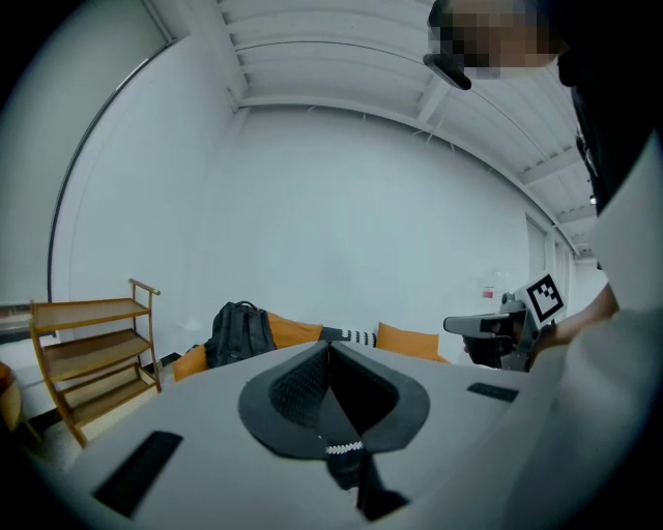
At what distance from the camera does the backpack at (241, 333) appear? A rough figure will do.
Approximately 29 inches.
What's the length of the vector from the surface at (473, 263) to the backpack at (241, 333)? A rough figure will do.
Approximately 79 inches.
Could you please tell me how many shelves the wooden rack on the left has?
The wooden rack has three shelves.
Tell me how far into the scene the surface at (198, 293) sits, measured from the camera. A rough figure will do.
Approximately 41 inches.
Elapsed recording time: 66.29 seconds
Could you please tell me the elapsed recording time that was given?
The elapsed recording time given is 66.29 seconds.
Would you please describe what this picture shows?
A fisheye view across a pale tabletop shows a dark gripper in front, a person holding a device with a black-and-white square marker on the right, and a wooden rack, a dark bag and orange cushions near a white wall.
